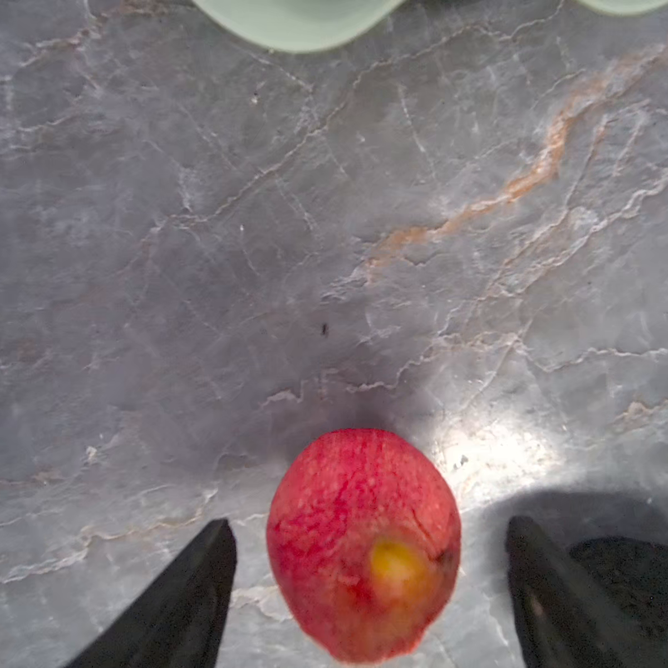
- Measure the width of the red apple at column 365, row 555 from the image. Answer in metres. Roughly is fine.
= 0.06
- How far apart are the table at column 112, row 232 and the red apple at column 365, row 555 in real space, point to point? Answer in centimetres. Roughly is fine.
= 12
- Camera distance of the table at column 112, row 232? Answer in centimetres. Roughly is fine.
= 13
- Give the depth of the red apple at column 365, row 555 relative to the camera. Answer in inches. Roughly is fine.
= 4
